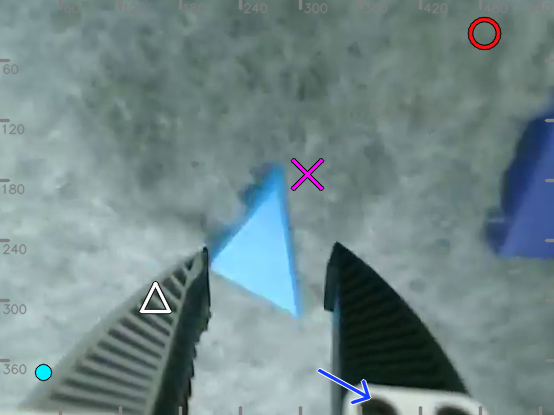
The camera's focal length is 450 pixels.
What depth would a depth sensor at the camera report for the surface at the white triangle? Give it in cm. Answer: The camera is separated from the surface at the white triangle by 10.3 centimeters.
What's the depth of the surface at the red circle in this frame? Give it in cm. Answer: The surface at the red circle has a depth from the camera of 10.8 centimeters.
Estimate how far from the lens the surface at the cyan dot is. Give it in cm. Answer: Looking through the camera, the surface at the cyan dot is about 14.5 centimeters away.
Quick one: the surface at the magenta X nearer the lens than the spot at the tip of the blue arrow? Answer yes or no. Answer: no
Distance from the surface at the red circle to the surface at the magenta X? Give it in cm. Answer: The actual distance between the surface at the magenta X and the surface at the red circle is close to 5.2 centimeters.
